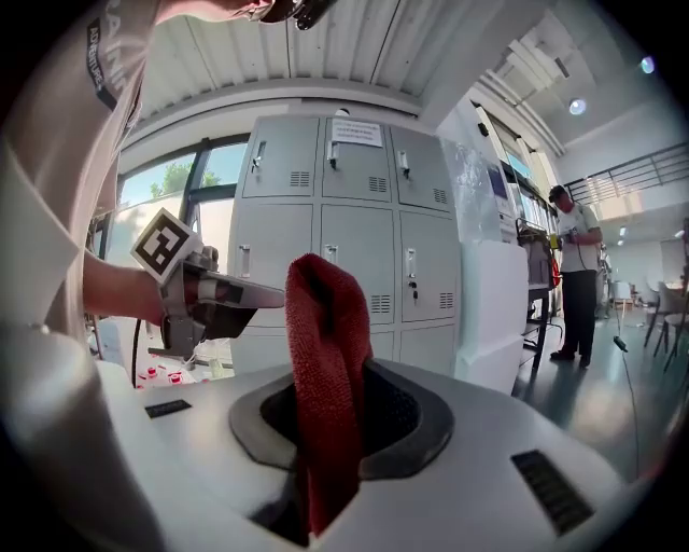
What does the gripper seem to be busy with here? Handling a red cloth
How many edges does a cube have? A cube has twelve edges.
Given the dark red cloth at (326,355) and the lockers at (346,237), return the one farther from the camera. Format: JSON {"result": "lockers"}
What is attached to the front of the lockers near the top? A white sheet of paper with printed text is stuck on the upper middle locker door.
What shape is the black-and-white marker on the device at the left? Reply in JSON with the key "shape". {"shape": "square"}
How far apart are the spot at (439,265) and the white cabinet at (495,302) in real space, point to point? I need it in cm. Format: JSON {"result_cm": 34.4}
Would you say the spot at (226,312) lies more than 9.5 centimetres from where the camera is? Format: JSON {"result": true}
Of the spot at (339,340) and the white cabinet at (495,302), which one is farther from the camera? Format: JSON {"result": "white cabinet at (495,302)"}
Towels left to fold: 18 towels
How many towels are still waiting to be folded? 18 towels
